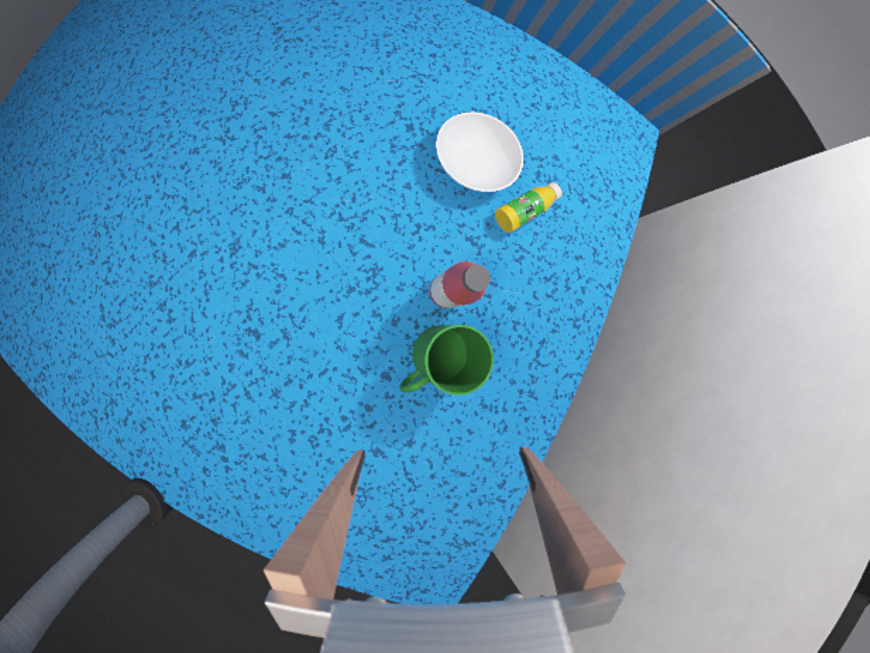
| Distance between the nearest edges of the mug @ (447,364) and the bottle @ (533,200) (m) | 0.174 |
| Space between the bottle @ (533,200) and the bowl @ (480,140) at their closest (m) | 0.026 |
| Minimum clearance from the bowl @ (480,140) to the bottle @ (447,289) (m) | 0.126 |
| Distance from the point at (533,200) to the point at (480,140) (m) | 0.142 |
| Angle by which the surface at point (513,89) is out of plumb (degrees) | 90 |
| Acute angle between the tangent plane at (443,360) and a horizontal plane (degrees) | 0 |
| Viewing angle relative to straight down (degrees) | 12 |
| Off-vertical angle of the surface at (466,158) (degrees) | 90 |
